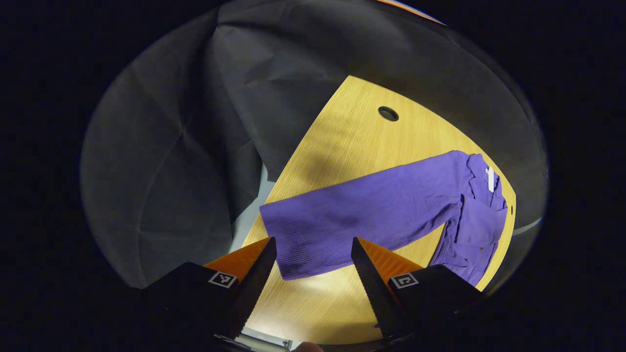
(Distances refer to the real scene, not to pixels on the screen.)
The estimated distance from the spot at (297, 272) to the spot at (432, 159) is 35 cm.
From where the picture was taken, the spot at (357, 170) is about 24 cm away.
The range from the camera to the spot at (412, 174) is 25 cm.
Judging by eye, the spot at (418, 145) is 27 cm from the camera.
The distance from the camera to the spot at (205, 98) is 41 cm.
